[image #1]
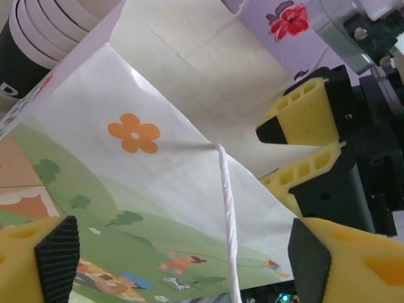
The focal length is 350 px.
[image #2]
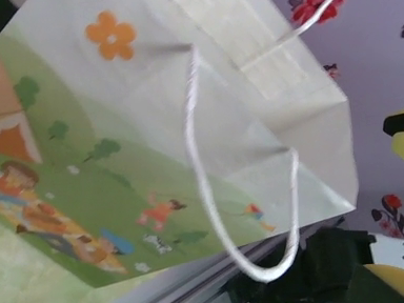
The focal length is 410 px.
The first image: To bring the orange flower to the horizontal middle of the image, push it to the right.
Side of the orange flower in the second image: left.
